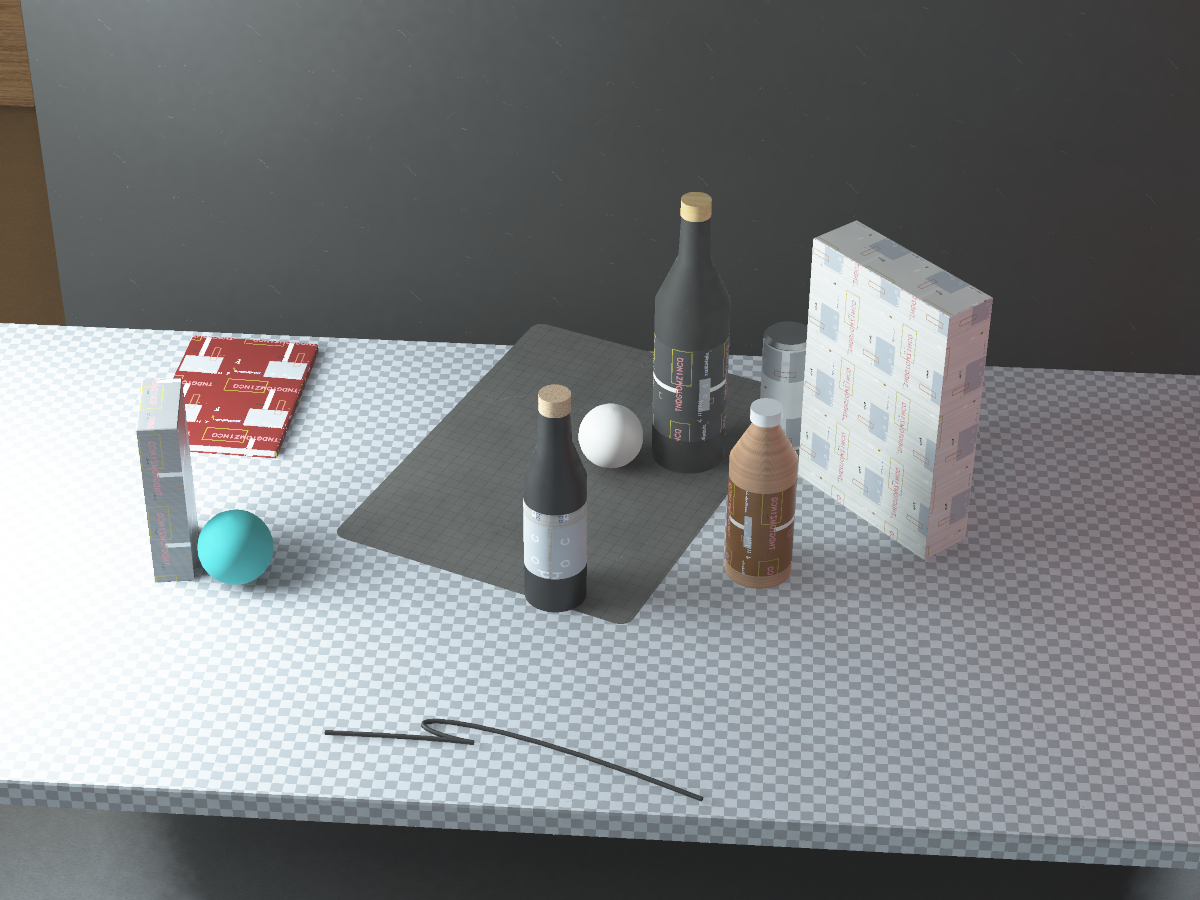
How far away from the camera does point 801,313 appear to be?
3.001 m

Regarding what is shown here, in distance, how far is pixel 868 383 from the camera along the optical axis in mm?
2376

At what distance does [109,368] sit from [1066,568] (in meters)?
1.053

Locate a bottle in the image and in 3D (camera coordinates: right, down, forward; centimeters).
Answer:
(691, 350), at (9.1, -9.9, 243.7)

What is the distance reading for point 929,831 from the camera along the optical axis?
82.58 inches

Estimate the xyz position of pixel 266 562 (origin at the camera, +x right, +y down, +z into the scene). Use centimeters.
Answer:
(-32.0, 10.8, 234.6)

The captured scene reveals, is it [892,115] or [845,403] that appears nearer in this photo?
[845,403]

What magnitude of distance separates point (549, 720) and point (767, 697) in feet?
0.661

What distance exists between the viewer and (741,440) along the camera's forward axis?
230.7cm

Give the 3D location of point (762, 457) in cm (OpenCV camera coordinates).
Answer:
(15.2, 0.7, 229.0)

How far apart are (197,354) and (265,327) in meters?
0.388

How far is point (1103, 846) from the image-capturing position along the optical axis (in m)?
2.092

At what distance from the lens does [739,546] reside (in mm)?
2349

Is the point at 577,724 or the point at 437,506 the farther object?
the point at 437,506

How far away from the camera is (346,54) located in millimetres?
2844

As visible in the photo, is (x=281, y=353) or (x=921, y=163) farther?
(x=921, y=163)

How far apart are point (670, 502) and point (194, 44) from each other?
0.840 m

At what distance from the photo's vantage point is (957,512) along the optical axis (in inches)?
94.69
